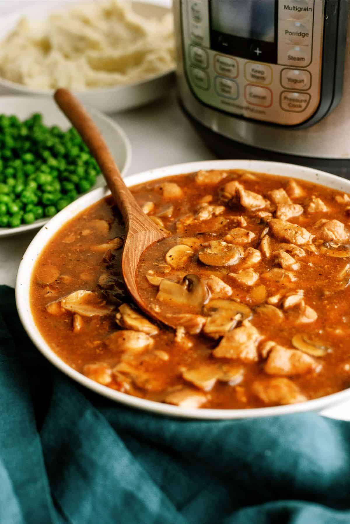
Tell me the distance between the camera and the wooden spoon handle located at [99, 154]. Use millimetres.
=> 696 mm
